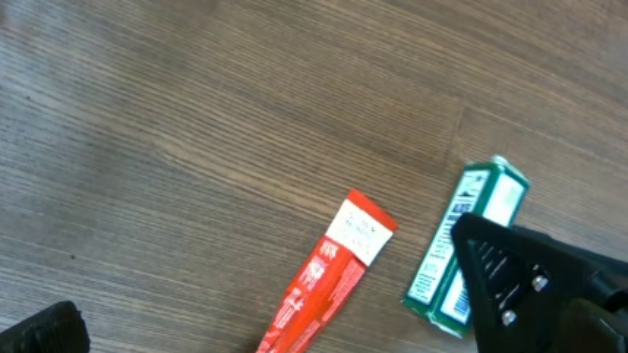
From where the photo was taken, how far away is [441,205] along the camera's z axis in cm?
29.1

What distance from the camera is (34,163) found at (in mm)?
239

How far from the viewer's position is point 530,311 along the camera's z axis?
198 millimetres

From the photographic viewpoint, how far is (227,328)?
255 millimetres

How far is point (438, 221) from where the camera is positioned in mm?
290

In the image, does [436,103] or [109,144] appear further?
[436,103]

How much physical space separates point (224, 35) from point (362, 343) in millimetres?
191

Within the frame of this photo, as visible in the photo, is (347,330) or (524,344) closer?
(524,344)

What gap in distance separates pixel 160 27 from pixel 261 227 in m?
0.123

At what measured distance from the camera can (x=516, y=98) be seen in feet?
1.020

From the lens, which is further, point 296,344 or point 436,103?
point 436,103

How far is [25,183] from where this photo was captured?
23.7cm

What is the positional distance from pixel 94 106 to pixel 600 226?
1.070 ft

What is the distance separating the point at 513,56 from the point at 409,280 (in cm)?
16.5

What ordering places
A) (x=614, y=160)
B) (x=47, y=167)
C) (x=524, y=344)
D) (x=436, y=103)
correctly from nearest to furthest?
(x=524, y=344)
(x=47, y=167)
(x=436, y=103)
(x=614, y=160)

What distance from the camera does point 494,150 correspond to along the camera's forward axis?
0.304 m

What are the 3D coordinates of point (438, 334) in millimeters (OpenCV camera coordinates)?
(74, 94, 284)

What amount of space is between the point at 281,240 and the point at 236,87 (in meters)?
0.089

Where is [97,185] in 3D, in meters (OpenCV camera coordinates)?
(-0.111, 0.004, 0.245)

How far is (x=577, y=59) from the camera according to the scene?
12.84 inches

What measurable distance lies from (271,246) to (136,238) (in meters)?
0.070

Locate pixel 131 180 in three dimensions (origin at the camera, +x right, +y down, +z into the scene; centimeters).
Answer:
(-9.5, 0.2, 24.9)

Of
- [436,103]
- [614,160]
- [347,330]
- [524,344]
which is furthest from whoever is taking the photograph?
[614,160]
